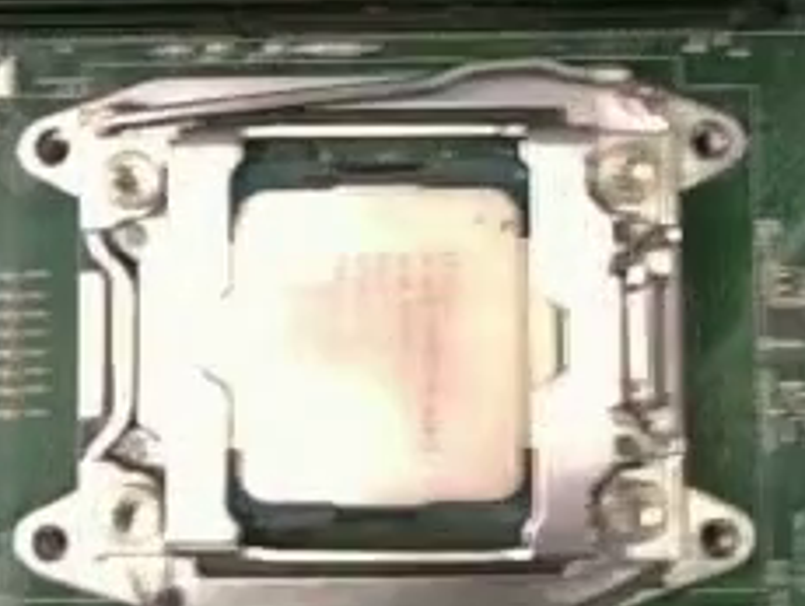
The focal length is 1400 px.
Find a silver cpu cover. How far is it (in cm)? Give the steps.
Position in the image: (372, 352)
Edge pixels: (82, 341), (677, 341)
Span in the image = 677 - 82 = 595 px
Actual span ≈ 8.3 cm
Depth = focal length × actual span / span in the image = 1400 × 8.3 / 595 = 19.5 cm
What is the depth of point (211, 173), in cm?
19.3
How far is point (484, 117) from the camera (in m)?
0.20
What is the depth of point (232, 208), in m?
0.19
